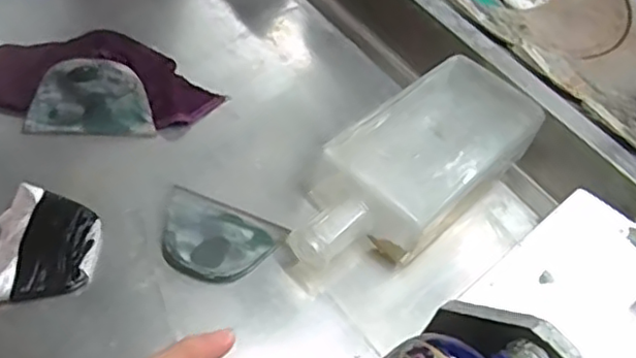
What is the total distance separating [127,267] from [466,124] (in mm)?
259

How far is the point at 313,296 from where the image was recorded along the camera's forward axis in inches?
18.42

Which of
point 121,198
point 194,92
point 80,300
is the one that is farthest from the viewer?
point 194,92

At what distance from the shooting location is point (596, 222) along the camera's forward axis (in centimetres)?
46.0

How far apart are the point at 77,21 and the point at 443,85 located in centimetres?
31.9

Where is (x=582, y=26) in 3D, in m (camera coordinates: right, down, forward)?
(0.245, -0.142, 0.636)

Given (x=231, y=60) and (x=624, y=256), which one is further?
(x=231, y=60)

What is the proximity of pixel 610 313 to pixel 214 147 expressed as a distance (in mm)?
293

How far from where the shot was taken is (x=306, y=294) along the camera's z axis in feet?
1.521

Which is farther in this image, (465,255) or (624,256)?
(465,255)

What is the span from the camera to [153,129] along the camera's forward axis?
0.501m

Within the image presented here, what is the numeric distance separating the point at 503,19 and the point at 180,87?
0.299 metres

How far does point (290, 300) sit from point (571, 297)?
17.5cm

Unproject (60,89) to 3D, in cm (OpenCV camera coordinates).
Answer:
(-18.7, -6.5, 49.0)

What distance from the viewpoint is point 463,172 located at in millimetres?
472

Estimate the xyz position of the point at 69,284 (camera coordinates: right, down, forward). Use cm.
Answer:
(-14.9, 6.3, 40.6)

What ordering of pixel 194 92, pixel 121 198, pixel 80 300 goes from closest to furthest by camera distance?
pixel 80 300
pixel 121 198
pixel 194 92

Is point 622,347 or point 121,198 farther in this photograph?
point 121,198

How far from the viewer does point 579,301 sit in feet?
1.366

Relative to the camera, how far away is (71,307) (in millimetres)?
404

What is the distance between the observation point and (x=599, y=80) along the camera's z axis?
0.588m

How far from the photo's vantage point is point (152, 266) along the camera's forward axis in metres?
0.433

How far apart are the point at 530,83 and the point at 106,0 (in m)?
0.374
